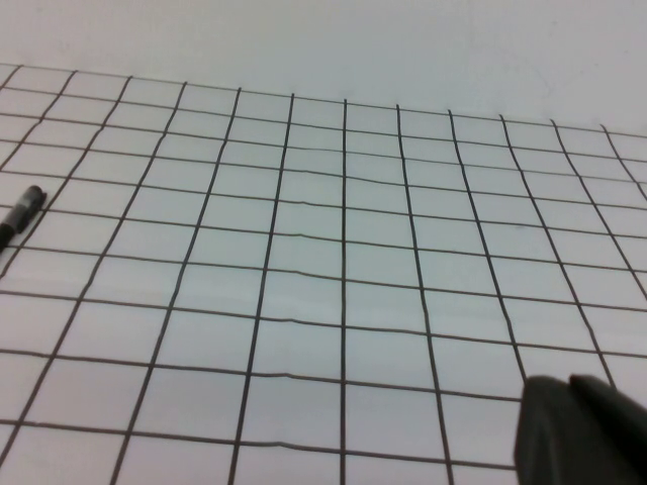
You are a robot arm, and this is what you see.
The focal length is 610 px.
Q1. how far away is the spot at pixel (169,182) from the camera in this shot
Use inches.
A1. 17 inches.

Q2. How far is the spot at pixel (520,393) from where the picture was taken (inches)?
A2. 13 inches.

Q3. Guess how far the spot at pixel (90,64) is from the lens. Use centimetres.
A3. 54 centimetres.

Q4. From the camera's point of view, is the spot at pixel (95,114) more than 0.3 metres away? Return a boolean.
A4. True

